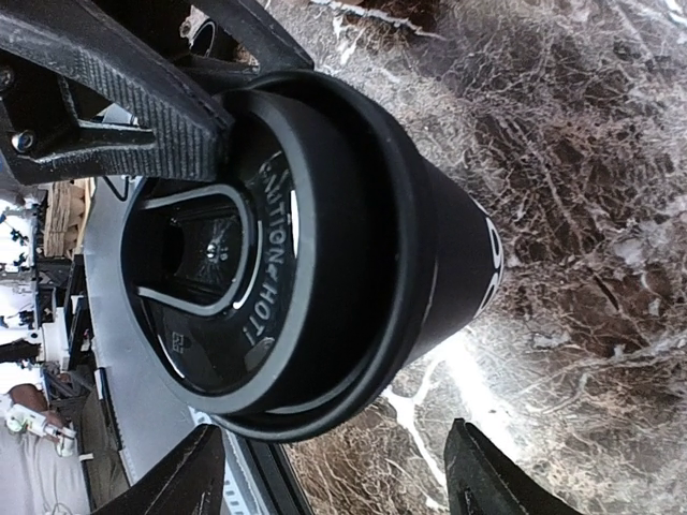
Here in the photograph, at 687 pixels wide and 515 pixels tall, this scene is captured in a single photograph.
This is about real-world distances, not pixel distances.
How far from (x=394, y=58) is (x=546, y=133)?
0.10 metres

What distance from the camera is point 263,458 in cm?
25.7

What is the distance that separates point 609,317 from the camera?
4.61 inches

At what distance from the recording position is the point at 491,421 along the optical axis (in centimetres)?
14.8

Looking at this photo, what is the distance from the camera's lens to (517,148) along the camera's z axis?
0.473 feet

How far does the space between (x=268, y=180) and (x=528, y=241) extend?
0.12 metres

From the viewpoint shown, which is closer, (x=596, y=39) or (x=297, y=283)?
(x=297, y=283)

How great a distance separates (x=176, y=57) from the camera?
110mm

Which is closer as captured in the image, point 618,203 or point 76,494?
point 618,203

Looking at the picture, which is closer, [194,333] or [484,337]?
[194,333]

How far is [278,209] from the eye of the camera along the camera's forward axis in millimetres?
61

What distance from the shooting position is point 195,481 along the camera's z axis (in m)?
0.07

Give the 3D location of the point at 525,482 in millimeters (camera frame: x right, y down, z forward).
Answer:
(41, 47, 61)

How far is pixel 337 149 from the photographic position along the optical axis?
0.199ft

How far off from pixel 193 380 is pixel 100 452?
941 mm

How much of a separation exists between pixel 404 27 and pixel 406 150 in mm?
169

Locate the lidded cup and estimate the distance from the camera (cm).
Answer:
[354, 269], 5.8 cm

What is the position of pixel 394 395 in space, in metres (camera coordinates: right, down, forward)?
(0.032, 0.072, 0.184)
